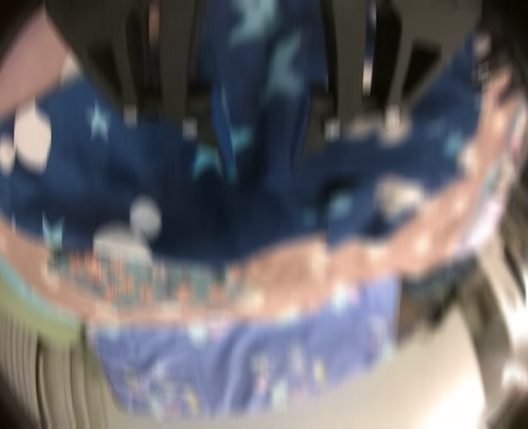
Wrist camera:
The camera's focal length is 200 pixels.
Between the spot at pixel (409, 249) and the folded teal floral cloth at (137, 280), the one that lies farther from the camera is the spot at pixel (409, 249).
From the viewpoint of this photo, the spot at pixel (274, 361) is 681 millimeters away.
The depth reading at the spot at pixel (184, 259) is 139 millimeters.
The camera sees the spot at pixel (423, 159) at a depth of 157 millimeters.
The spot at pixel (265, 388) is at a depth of 631 millimeters.
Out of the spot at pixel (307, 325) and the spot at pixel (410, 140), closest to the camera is the spot at pixel (410, 140).
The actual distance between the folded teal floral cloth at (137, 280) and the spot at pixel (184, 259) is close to 64 millimeters.
